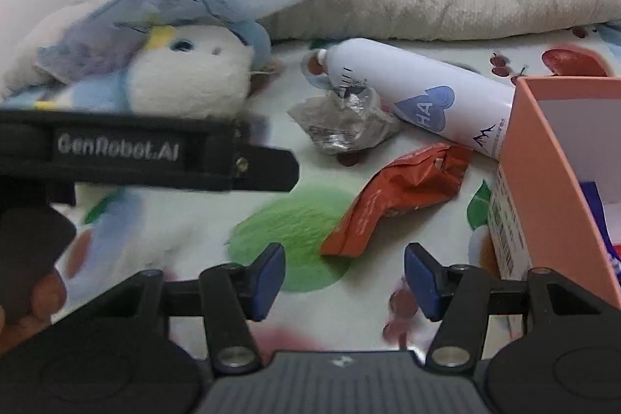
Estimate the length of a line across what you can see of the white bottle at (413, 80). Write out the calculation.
Actual size ≈ 5.8 cm
Edge pixels: (398, 118), (423, 56)
Apparent size = sqrt((423 - 398)^2 + (118 - 56)^2) = 67 px
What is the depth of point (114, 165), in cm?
8.3
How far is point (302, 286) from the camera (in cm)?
23.0
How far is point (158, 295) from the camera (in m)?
0.074
